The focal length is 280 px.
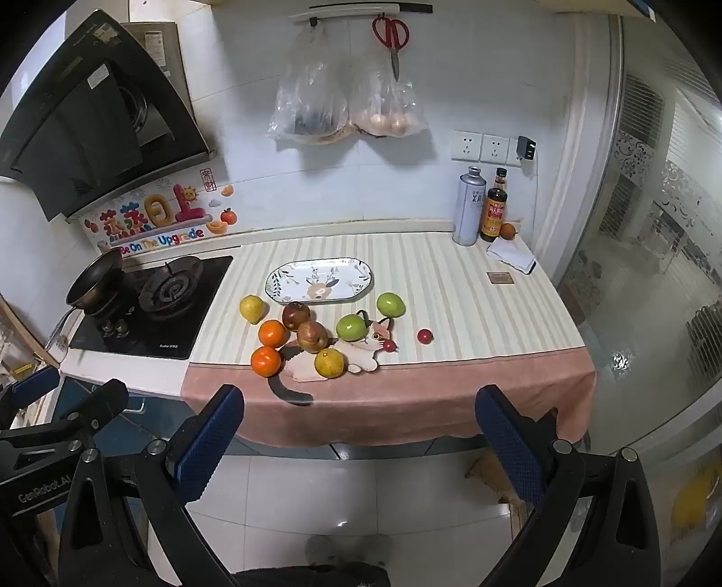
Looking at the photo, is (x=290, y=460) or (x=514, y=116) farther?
(x=290, y=460)

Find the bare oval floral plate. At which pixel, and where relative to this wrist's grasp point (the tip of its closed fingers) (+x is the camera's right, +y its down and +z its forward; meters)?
(321, 281), offset (-0.102, -0.104, 0.617)

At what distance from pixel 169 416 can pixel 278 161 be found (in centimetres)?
85.2

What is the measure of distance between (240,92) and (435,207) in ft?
2.256

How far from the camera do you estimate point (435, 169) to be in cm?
73.3

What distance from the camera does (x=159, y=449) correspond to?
6.5cm

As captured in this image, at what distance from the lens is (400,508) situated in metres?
0.963

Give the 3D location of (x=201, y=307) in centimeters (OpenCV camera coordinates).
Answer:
(-45.6, 0.2, 71.8)

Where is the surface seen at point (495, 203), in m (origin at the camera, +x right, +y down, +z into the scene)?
(0.415, -0.313, 0.736)

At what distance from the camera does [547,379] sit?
0.503 meters

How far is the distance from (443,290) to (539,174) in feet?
1.780

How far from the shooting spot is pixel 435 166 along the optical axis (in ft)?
2.385

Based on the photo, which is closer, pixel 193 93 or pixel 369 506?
pixel 193 93

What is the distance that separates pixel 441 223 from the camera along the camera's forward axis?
86.6 centimetres

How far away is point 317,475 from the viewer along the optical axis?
3.546ft

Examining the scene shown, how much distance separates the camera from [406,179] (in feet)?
2.510

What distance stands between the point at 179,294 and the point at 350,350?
56.6 cm

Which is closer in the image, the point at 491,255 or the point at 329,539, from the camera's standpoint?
the point at 491,255
